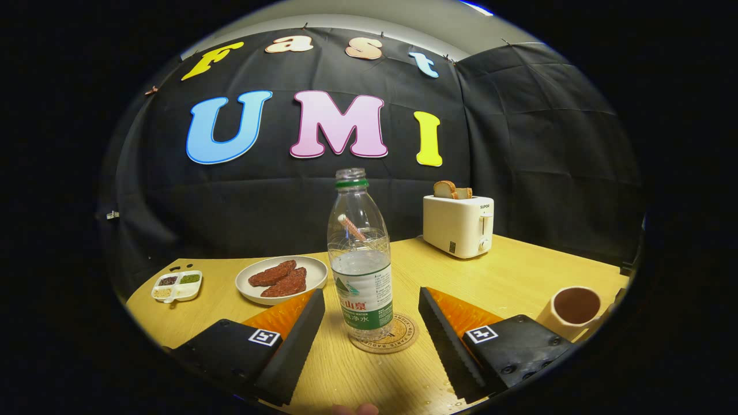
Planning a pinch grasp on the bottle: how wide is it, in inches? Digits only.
2.3
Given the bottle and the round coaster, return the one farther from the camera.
round coaster
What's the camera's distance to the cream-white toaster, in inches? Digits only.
16.5
